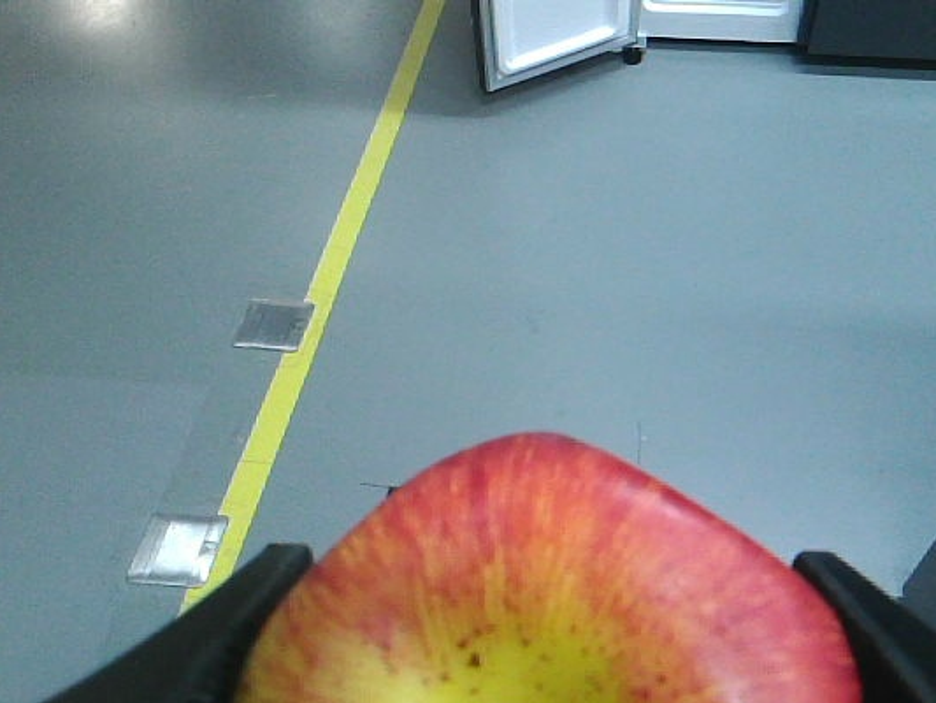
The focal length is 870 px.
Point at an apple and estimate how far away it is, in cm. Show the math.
Location: (543, 651)
Opposite edges: (259, 638), (843, 638)
Size in the image = 843 - 259 = 584 px
Real size ≈ 6.5 cm
Depth = focal length * real size / size in the image = 870 * 6.5 / 584 = 9.7 cm
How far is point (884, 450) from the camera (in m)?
1.38
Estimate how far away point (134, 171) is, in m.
1.88
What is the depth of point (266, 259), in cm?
169.8
